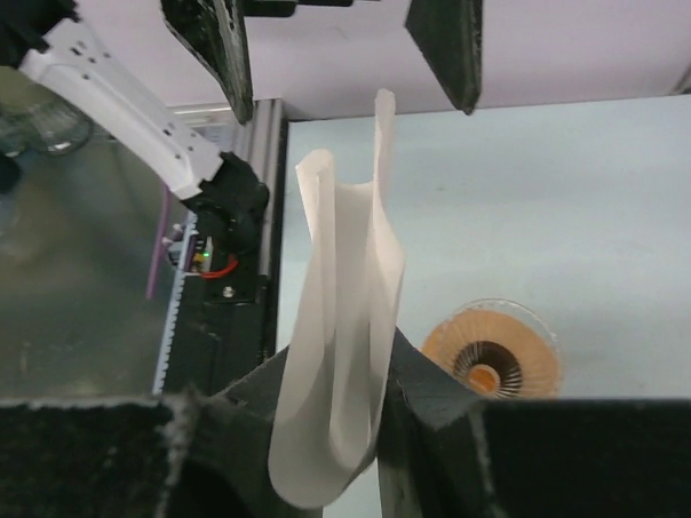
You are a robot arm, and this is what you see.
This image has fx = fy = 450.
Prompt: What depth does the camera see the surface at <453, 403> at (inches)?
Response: Roughly 2.8 in.

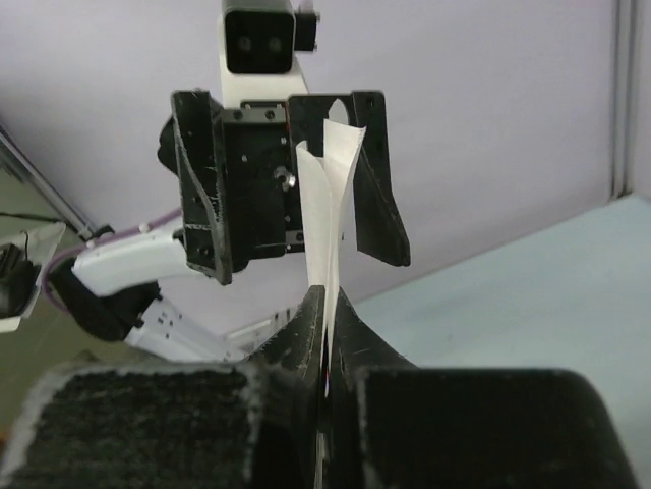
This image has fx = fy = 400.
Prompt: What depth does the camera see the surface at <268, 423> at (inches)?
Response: Roughly 1.4 in.

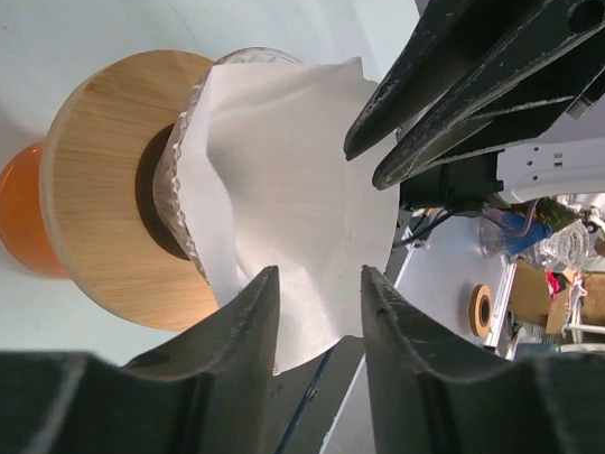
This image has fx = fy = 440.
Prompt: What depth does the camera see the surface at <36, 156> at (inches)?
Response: Roughly 10.4 in.

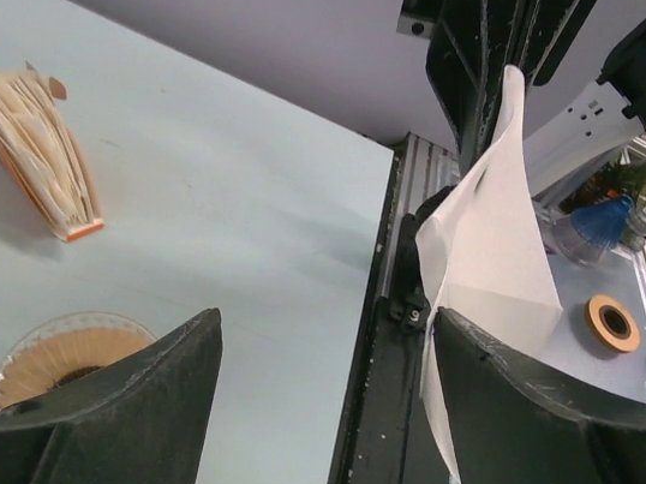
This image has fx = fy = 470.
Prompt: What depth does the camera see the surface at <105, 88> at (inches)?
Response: Roughly 26.9 in.

